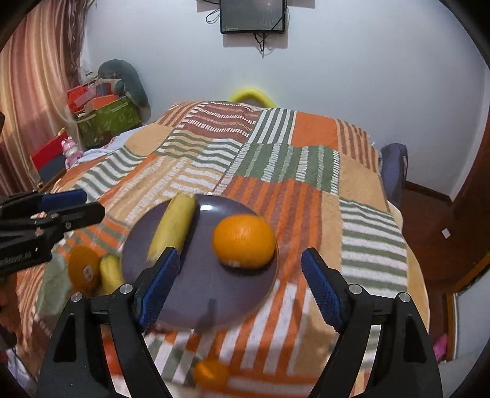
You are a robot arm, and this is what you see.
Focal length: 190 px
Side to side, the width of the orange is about 0.068 metres.
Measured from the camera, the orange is 0.182 metres away.
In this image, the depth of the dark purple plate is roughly 0.185 metres.
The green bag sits 1.077 metres from the camera.
